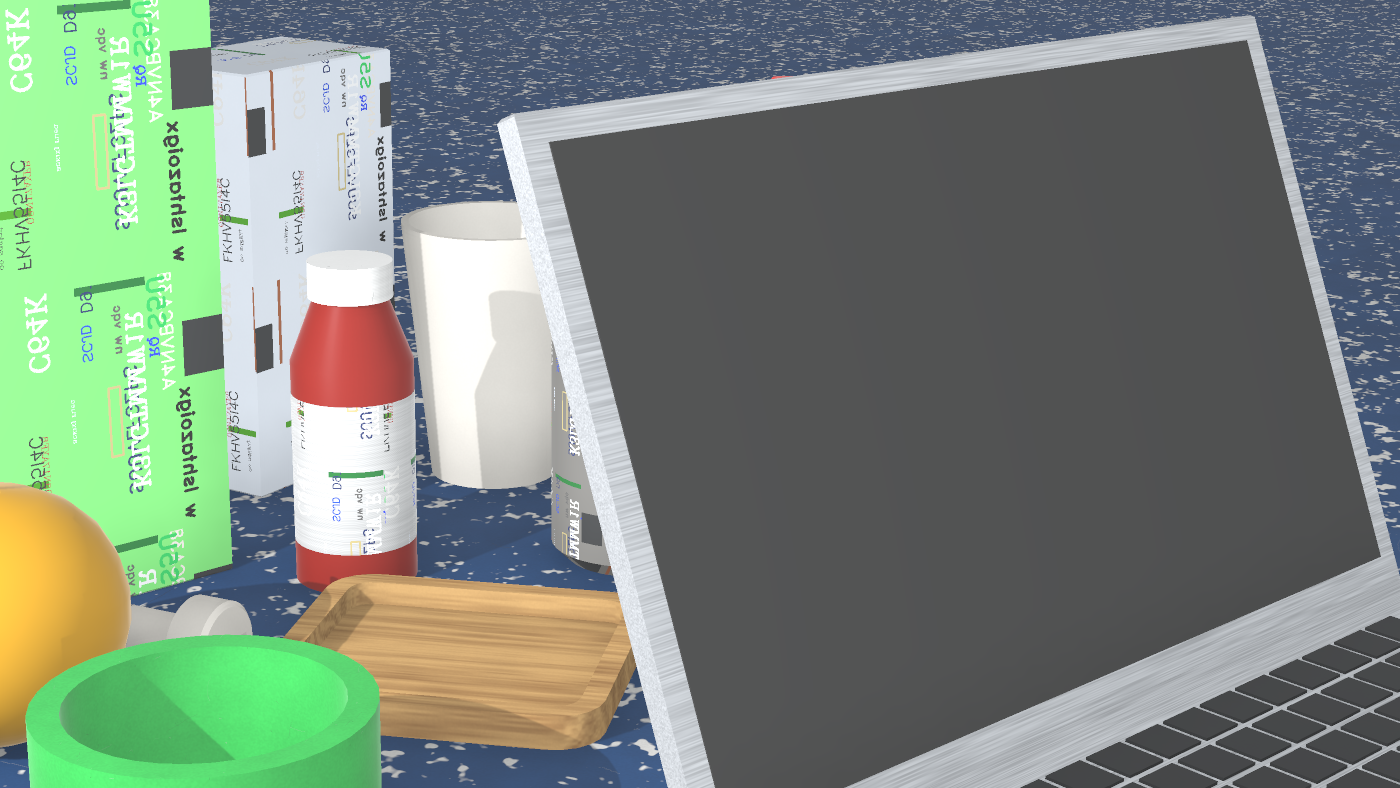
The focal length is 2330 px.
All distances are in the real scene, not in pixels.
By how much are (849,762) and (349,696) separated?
0.456ft

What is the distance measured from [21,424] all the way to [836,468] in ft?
0.949

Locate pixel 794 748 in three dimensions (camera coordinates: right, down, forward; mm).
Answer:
(26, 97, 634)

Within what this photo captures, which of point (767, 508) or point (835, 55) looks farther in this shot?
point (835, 55)

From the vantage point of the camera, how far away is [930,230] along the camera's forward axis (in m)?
0.705

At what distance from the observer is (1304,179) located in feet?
5.219

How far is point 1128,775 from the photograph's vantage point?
0.673m

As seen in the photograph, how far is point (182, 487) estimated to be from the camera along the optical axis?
0.827 m

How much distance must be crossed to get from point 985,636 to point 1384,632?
0.171m

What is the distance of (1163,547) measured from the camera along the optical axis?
750 millimetres

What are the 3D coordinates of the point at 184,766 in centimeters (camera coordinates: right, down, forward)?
(-13.0, 9.4, 58.7)

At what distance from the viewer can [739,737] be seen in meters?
0.622

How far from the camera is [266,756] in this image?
0.594 metres

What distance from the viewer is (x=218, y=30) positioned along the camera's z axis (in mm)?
2176

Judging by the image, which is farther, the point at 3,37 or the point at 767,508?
the point at 3,37

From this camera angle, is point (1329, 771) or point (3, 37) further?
point (3, 37)

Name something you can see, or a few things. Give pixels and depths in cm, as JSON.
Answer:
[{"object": "bottle", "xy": [352, 425], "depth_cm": 81.1}, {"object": "cup", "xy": [480, 344], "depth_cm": 91.8}]

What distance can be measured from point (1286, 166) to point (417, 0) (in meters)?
1.692
